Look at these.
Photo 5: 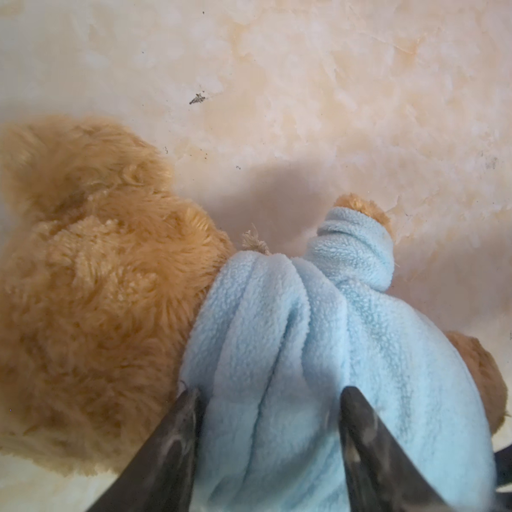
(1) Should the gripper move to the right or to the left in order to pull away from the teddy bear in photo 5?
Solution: right
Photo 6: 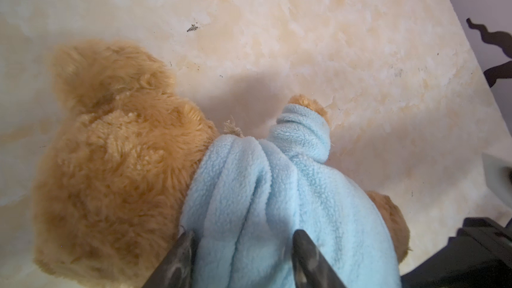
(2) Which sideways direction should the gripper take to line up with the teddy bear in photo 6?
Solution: left
